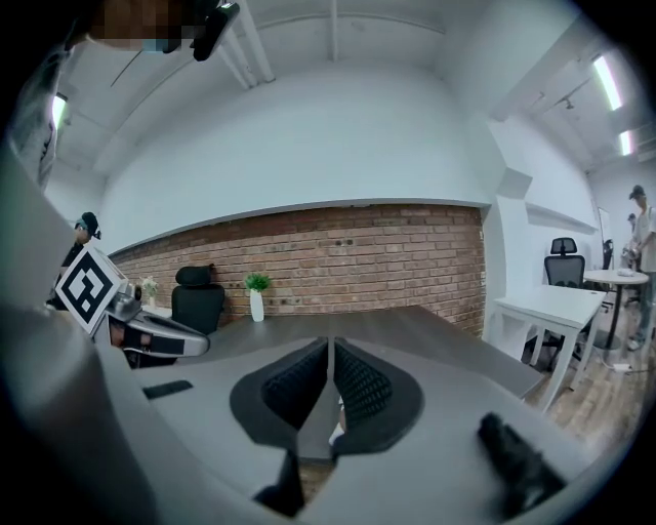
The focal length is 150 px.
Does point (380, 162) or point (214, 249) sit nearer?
point (380, 162)

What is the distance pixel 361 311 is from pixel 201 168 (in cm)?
163.1

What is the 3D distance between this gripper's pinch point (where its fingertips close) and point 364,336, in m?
0.62

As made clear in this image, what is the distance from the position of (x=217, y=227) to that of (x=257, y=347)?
0.97 m

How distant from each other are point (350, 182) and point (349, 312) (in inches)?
32.01

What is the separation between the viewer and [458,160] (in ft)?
2.70

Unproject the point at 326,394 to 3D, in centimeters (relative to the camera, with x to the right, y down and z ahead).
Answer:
(-1.0, 33.9, 32.6)

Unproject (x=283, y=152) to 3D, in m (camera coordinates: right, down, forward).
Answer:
(-0.309, -0.725, 0.875)

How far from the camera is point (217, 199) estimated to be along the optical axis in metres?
0.90

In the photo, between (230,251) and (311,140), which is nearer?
(311,140)

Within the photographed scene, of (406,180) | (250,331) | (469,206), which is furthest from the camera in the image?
(469,206)

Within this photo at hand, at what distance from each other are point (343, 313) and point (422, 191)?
3.025 ft

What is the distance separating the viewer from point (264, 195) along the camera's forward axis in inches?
34.52

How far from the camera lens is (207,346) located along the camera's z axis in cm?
15.8

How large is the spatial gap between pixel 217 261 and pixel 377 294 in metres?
1.19

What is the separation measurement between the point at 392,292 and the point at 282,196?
92.3cm

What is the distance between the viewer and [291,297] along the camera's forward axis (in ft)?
3.29

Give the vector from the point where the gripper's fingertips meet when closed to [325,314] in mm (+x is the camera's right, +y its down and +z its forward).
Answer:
(-24, 288, 872)

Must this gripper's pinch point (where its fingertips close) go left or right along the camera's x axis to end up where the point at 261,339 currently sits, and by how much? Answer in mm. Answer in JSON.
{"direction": "left", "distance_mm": 312}

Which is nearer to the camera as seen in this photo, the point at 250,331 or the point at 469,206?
the point at 250,331

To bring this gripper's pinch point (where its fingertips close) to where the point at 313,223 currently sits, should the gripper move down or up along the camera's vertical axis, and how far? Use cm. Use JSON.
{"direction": "up", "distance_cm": 31.1}

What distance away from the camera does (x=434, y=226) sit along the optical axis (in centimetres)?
95.9

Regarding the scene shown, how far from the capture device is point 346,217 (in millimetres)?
989

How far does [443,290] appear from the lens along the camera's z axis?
37.43 inches

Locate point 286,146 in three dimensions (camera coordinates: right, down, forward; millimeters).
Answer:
(-292, -776, 875)

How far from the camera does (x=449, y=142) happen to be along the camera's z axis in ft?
2.72

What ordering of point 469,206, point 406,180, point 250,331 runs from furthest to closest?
point 469,206, point 406,180, point 250,331
